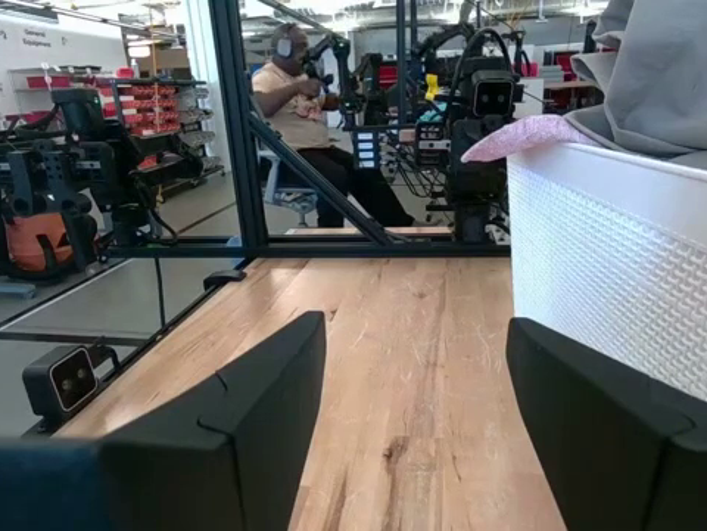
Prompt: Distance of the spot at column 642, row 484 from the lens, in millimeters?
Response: Approximately 62 mm.

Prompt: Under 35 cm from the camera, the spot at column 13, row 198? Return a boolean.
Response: False

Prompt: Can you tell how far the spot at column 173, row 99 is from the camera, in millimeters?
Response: Approximately 4811 mm.

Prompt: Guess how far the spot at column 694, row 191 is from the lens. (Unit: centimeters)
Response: Approximately 16.5 cm.

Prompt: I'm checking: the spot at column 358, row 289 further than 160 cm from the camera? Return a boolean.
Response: False

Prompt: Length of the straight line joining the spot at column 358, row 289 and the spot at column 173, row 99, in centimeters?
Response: Approximately 481.5 cm.

